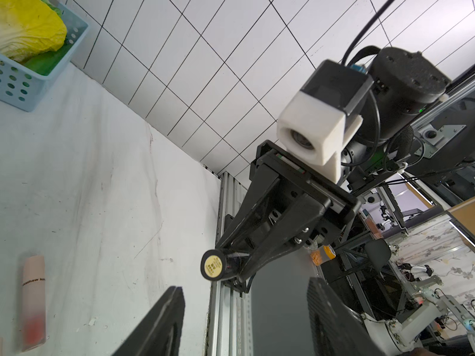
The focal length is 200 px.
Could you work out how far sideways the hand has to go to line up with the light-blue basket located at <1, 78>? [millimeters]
Left 343 mm
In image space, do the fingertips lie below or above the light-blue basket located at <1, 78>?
Below
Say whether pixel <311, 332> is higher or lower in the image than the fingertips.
Lower
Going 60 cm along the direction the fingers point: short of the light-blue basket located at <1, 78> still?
No
